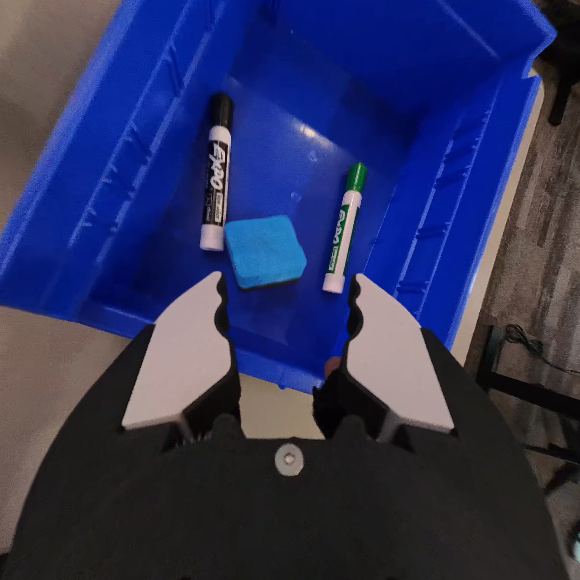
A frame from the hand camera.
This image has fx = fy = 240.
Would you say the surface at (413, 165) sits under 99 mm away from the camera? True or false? False
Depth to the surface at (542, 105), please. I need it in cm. 141.4 cm or so.
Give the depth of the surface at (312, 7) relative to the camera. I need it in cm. It's about 19.5 cm away.
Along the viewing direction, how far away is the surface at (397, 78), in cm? It's 22.3 cm away.
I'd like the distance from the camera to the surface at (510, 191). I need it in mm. Its depth is about 303 mm.
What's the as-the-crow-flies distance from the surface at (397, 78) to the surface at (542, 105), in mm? About 2018 mm, straight-line.
